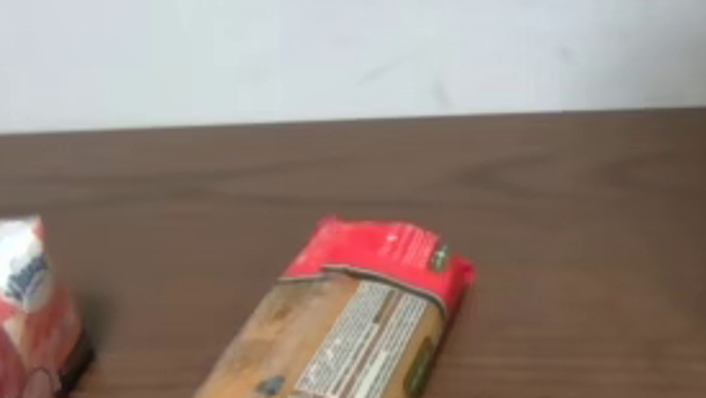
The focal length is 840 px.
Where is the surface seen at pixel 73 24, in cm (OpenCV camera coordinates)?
(-19.4, -12.1, 64.2)

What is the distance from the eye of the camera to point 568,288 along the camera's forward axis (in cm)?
41.3

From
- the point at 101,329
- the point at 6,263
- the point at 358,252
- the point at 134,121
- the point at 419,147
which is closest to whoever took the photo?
the point at 6,263

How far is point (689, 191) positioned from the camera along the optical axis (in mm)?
482

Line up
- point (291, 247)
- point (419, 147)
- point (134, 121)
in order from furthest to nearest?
point (134, 121)
point (419, 147)
point (291, 247)

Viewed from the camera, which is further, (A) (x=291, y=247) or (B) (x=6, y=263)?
(A) (x=291, y=247)

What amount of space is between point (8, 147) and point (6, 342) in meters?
0.35

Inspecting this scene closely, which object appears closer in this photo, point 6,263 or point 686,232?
point 6,263

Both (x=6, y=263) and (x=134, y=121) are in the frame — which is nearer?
(x=6, y=263)

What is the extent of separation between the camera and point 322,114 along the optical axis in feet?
2.10

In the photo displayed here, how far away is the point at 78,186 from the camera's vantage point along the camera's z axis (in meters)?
0.60

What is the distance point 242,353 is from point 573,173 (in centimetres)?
26.0

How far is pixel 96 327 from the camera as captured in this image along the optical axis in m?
0.44

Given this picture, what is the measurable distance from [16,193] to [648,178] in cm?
41.5

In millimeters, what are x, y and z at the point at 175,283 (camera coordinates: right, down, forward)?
(-94, 47, 471)

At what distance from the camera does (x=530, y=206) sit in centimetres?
49.0

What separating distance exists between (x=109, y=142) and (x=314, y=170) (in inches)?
6.86

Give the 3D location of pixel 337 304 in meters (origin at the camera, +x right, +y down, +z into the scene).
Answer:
(-0.006, 0.047, 0.373)

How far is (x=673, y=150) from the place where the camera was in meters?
0.53

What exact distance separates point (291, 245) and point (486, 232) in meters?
0.11

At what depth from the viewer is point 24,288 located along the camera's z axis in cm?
36.7

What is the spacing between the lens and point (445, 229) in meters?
0.48

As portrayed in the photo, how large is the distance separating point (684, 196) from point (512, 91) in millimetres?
169
